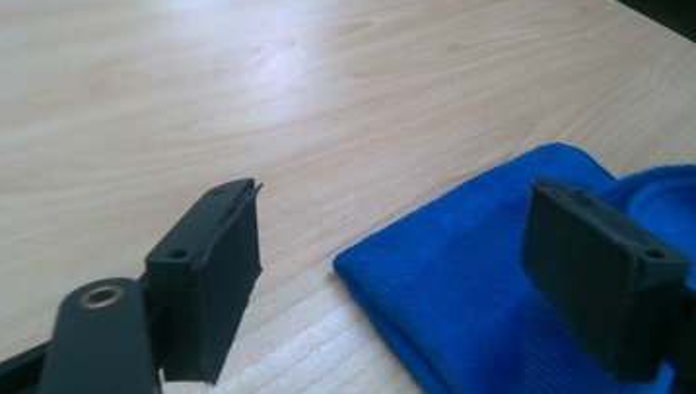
**Question:** How far is the spot at x=422, y=210 from the spot at x=547, y=39, in m?
**Answer:** 0.266

**Question:** Find the depth of the spot at x=422, y=210. [m]
**Answer:** 0.189

**Question:** What's the range from the camera to the spot at x=547, y=39, in m?
**Answer:** 0.364

**Question:** Estimate the camera's range to the spot at x=522, y=84. [m]
**Answer:** 0.308

**Question:** Along the viewing direction, how far away is the spot at x=623, y=10, in m?
**Answer:** 0.441

**Question:** Q: distance between the spot at x=477, y=200 and the spot at x=203, y=358, in m?
**Answer:** 0.151

